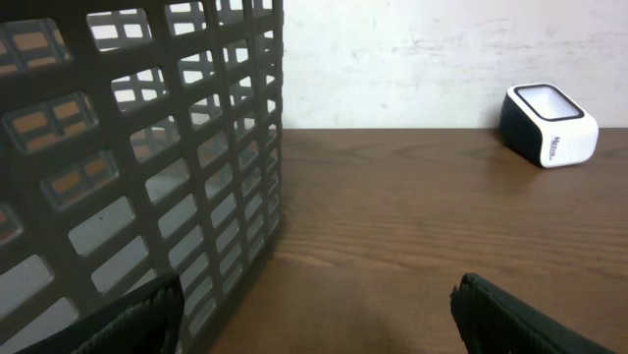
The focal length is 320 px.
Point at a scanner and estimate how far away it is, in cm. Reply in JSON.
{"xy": [549, 124], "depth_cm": 42.8}
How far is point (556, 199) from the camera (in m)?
0.389
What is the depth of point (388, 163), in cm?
49.4
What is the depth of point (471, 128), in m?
0.587
